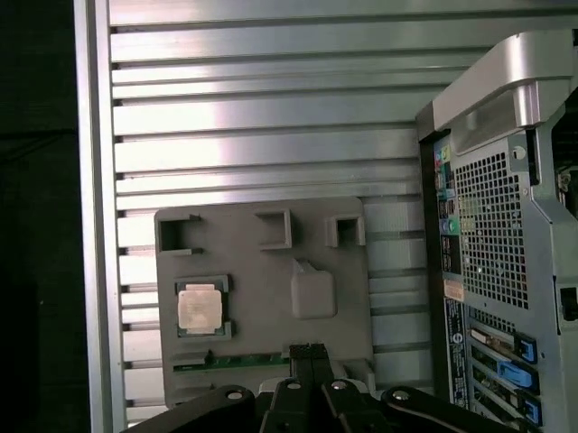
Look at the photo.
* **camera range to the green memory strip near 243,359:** 35.9 cm.
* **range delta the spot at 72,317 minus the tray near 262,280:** 82.5 cm.
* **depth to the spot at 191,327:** 35.5 cm.
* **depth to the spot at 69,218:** 121.5 cm.
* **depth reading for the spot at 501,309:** 26.8 cm.
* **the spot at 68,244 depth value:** 121.0 cm.
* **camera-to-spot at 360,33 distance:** 39.0 cm.
